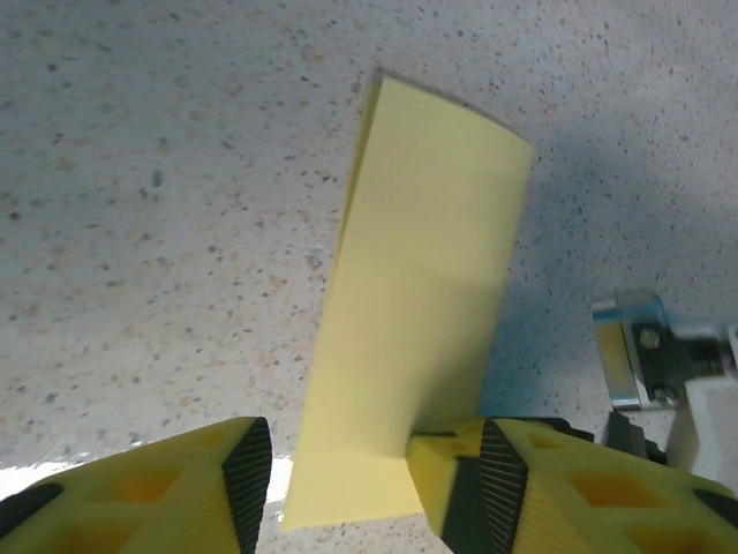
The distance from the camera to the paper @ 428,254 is 209 mm.
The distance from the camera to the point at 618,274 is 284 mm.
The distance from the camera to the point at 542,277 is 249 mm.
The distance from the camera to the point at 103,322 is 146 mm.
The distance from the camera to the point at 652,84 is 282 mm.
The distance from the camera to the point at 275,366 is 177 mm.
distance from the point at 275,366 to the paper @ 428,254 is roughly 85 mm
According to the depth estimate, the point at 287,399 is 181 mm from the camera.
